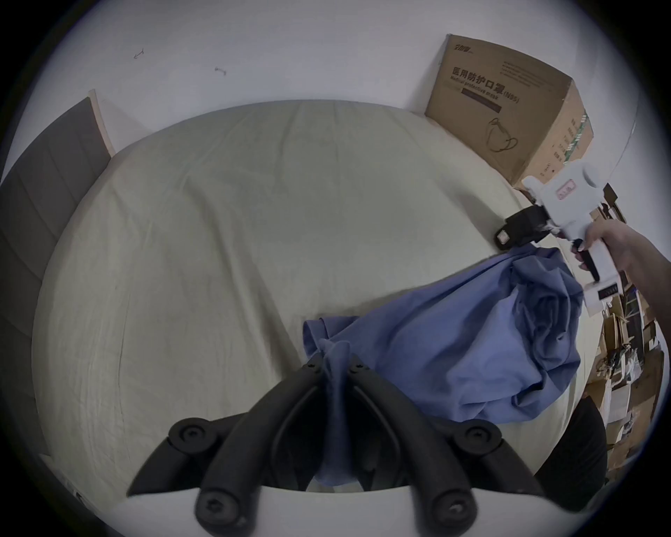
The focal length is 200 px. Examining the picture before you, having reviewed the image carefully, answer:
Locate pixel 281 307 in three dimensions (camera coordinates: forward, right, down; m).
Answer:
(0.172, -0.049, 0.034)

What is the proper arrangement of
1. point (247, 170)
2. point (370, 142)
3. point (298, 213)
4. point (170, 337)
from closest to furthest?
point (170, 337) < point (298, 213) < point (247, 170) < point (370, 142)

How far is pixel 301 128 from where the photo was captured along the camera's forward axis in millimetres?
390

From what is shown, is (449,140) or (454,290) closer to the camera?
(454,290)

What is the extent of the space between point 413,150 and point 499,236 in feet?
0.928

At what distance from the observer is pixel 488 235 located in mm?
270

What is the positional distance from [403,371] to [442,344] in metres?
0.049

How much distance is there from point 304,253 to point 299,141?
286 mm

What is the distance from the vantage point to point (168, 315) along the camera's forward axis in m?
0.150

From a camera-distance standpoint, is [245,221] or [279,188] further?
[279,188]

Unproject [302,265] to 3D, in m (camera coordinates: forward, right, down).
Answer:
(0.197, -0.033, -0.004)

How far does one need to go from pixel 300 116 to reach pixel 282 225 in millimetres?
444

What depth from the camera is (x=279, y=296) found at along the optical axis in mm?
177

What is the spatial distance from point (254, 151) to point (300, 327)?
0.331m

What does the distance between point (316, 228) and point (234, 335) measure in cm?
14.3

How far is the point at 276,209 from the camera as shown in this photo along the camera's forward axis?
0.234 m

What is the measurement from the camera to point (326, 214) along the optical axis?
0.239m

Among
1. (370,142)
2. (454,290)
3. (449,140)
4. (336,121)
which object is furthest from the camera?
(449,140)

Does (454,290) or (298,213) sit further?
(298,213)

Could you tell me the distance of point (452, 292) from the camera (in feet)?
0.641

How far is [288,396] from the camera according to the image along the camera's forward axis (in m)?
0.065

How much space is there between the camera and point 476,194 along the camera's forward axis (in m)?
0.339

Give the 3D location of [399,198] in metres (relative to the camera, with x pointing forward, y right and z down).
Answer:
(0.276, 0.095, -0.107)
